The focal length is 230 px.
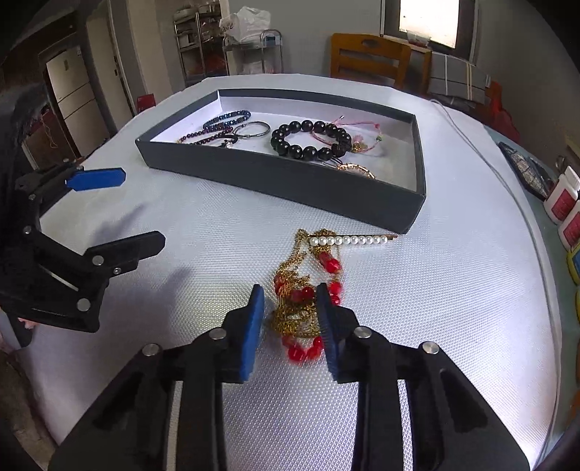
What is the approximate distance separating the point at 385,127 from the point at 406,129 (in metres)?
0.027

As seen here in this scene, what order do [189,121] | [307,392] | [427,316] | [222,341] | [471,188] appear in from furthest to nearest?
[189,121]
[471,188]
[427,316]
[307,392]
[222,341]

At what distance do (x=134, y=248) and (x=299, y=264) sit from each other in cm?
10.4

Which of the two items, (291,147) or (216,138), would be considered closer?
(291,147)

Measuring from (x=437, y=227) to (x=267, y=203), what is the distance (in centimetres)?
14.5

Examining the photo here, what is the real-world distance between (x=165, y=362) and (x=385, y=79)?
1.256 meters

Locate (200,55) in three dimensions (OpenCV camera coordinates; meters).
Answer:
(-0.927, -1.894, 1.652)

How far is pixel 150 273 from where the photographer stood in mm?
141

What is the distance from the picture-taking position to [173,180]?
209mm

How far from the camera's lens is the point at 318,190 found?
0.520 ft

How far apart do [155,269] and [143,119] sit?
0.426 m

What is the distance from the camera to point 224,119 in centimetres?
29.5

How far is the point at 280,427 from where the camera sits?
83 millimetres

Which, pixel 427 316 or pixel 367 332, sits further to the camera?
pixel 427 316

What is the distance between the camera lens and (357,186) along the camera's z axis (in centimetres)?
14.2

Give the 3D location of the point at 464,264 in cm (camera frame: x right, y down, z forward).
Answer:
(13.7, 2.2, 13.6)

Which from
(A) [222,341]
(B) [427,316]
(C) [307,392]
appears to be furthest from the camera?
(B) [427,316]

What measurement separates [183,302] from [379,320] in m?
0.122

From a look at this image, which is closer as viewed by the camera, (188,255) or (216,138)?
(188,255)

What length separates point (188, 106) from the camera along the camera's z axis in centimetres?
25.4

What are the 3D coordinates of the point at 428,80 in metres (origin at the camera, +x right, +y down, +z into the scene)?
(0.642, -0.720, 0.704)

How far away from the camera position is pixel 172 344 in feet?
0.363

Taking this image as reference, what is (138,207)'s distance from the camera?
18.8 centimetres
